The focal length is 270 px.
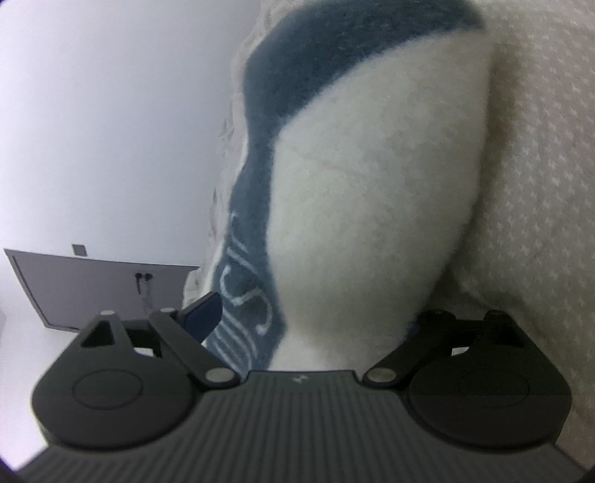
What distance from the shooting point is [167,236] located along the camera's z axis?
1.34m

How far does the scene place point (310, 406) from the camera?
0.05m

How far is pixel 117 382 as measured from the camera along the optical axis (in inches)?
1.82

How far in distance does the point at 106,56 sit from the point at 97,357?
121.5 centimetres

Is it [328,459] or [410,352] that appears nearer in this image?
[328,459]

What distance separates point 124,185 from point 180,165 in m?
0.30

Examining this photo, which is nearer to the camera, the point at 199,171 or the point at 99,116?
the point at 99,116

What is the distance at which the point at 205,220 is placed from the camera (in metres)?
1.36

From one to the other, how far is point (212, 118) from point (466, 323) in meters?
1.18

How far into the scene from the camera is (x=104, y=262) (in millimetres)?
1292

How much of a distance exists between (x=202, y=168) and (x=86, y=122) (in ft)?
1.96

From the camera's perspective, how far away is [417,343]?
0.234 ft

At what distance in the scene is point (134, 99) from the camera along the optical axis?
2.899 ft

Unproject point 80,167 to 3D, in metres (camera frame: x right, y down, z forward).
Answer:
(-1.025, -0.297, 0.949)

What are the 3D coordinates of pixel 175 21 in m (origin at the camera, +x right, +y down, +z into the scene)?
(-0.485, -0.787, 0.739)

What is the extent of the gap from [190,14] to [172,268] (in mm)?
1299

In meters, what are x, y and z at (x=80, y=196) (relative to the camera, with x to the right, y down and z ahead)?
(-1.086, -0.175, 1.030)

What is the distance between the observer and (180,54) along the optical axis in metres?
0.84

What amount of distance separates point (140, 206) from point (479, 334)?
141.3cm

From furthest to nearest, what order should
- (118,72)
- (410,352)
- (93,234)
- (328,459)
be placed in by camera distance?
(93,234) → (118,72) → (410,352) → (328,459)

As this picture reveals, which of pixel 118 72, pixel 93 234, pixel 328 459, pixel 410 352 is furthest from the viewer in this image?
pixel 93 234

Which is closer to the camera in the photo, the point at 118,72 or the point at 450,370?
the point at 450,370

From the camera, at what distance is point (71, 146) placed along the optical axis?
2.864 ft
